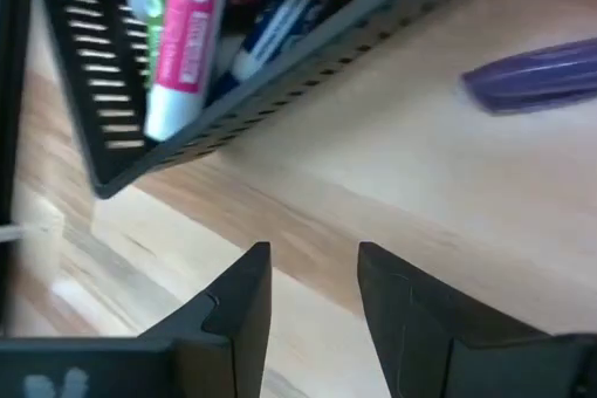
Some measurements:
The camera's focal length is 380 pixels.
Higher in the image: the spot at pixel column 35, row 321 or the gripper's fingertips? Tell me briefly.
The gripper's fingertips are higher in the image.
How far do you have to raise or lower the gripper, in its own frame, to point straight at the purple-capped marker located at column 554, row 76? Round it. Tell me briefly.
Move the gripper 0.05 m up.
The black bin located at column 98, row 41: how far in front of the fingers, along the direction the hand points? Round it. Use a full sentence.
The forward distance from the fingertips along the gripper's axis to the black bin located at column 98, row 41 is 0.07 m.
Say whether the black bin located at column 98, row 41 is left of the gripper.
Yes
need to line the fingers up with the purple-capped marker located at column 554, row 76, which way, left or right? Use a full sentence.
Aligning the TCP with the purple-capped marker located at column 554, row 76 requires a shift to the right.
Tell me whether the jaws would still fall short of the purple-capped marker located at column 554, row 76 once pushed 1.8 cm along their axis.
No
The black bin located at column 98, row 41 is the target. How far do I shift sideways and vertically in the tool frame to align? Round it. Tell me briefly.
The gripper should go 0.09 m left and 0.06 m up.
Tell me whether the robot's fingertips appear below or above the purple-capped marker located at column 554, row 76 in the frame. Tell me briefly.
The robot's fingertips appear below the purple-capped marker located at column 554, row 76 in the frame.
